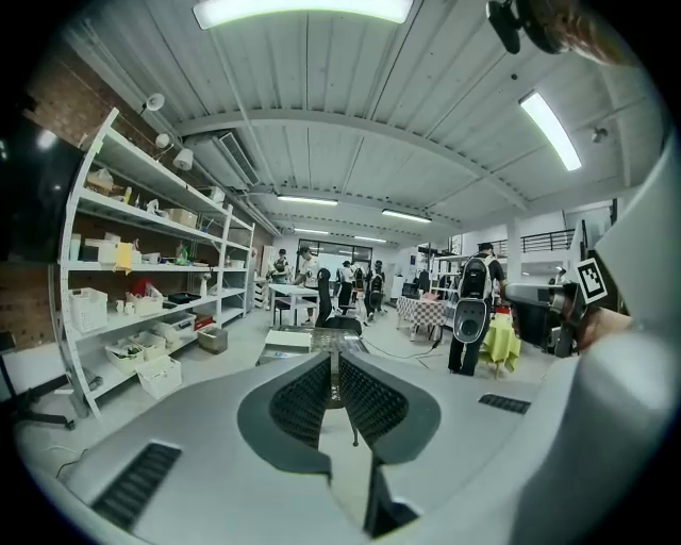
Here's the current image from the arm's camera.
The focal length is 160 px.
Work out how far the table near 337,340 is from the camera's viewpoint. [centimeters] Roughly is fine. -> Roughly 110 cm.
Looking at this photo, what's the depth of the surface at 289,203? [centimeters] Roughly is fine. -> Roughly 410 cm.
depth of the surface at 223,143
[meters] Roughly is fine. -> Roughly 1.42 m.
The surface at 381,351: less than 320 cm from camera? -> Yep.
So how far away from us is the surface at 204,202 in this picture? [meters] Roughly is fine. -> Roughly 1.59 m.
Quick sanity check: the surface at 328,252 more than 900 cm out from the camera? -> Nope.
